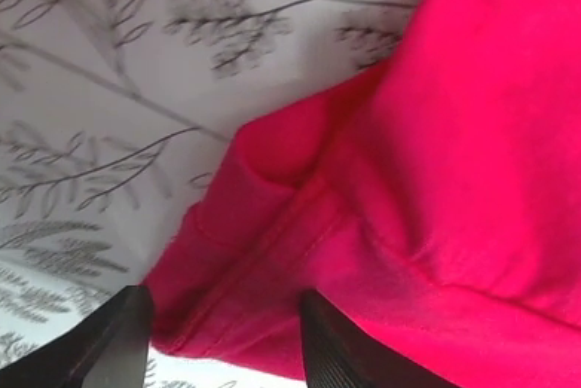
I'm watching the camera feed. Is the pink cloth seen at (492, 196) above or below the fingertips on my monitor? above
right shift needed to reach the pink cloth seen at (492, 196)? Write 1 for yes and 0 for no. 1
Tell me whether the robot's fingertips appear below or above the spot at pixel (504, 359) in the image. above
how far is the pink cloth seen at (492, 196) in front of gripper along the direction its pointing around 0.8cm
